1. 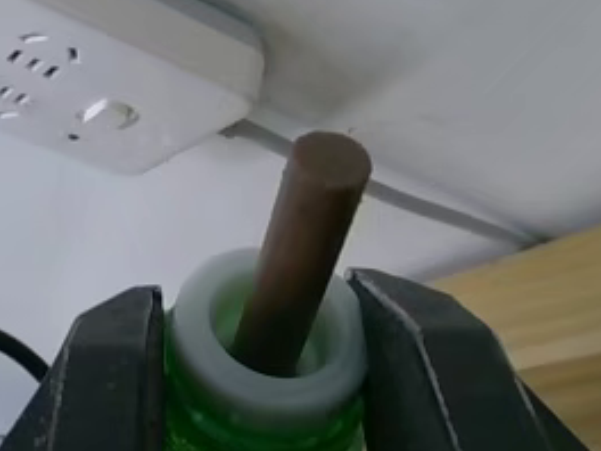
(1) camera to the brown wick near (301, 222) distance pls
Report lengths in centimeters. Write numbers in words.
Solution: eight centimetres
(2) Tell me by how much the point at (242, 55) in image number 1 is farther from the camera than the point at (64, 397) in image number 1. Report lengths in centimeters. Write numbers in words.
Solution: twenty-one centimetres
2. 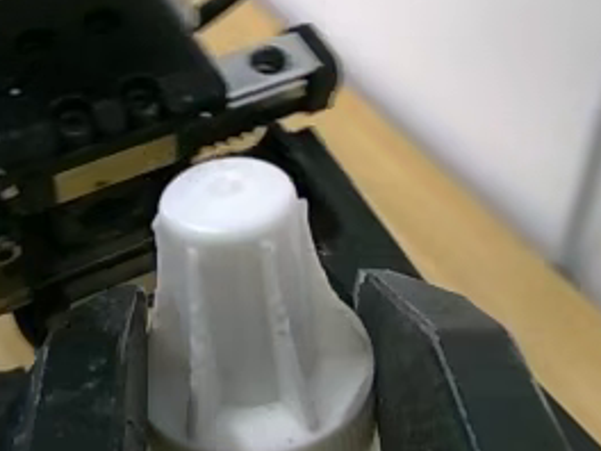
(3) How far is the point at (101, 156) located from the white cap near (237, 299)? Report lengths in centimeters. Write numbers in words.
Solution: five centimetres
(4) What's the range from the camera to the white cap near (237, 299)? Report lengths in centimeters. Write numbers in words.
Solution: eight centimetres
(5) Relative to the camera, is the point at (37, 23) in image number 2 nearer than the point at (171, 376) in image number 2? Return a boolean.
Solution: false
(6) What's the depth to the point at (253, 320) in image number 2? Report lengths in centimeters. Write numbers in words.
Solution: eight centimetres
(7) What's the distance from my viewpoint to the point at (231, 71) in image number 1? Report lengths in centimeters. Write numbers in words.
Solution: twenty-eight centimetres
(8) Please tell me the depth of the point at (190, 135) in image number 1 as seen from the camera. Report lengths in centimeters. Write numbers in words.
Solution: thirty-one centimetres
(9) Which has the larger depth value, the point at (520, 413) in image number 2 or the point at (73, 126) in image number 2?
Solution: the point at (73, 126) in image number 2
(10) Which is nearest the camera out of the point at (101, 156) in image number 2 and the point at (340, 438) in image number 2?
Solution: the point at (340, 438) in image number 2
